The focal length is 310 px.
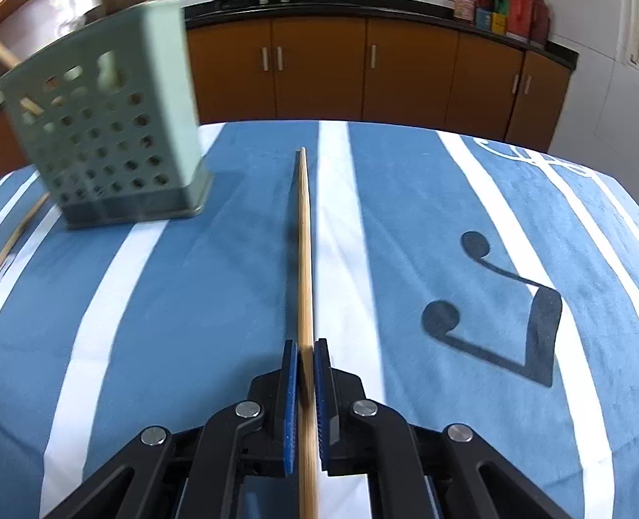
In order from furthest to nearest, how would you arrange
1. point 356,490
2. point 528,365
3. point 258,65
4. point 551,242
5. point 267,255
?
point 258,65 > point 551,242 > point 267,255 > point 528,365 > point 356,490

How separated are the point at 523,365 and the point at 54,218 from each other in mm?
372

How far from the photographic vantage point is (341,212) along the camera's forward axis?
0.202m

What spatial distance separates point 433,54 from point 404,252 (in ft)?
4.344

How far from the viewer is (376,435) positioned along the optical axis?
0.206 feet

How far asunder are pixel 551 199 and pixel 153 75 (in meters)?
0.340

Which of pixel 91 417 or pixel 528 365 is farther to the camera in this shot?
pixel 528 365

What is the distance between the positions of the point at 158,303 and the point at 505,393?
183 millimetres

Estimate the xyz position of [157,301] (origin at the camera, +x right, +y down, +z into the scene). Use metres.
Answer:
(-0.087, 0.022, 0.148)

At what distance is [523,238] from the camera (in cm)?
19.4

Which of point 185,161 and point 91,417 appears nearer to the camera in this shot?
point 91,417

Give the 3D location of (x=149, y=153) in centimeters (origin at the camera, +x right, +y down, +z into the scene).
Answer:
(-10.2, -6.6, 15.9)

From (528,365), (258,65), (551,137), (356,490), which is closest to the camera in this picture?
(356,490)

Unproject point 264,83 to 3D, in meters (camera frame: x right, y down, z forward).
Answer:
(-0.225, -0.751, 1.134)

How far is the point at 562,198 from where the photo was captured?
243mm

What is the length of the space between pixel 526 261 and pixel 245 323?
185 millimetres

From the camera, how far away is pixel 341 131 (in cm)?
29.2

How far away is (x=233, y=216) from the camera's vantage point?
7.74 inches

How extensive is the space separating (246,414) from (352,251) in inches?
4.79

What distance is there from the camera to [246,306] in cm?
14.8

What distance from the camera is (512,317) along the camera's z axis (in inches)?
5.75

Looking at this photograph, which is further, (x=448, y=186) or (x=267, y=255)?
(x=448, y=186)

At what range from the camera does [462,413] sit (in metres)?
0.111
